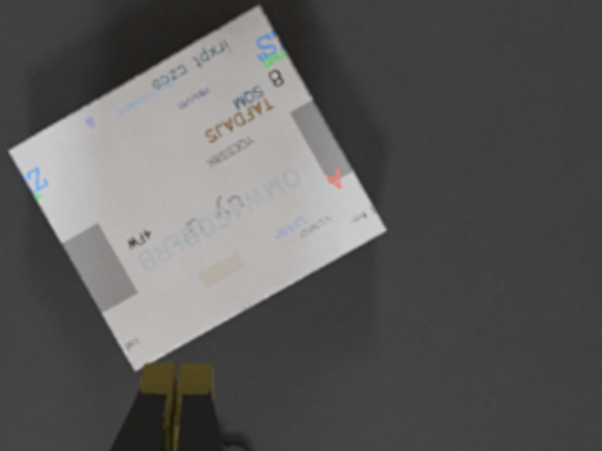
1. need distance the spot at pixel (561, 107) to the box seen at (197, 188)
~13.9 cm
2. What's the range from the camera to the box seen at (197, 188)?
~24.5 cm
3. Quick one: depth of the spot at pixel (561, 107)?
~27.6 cm
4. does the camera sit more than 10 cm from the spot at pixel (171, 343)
yes
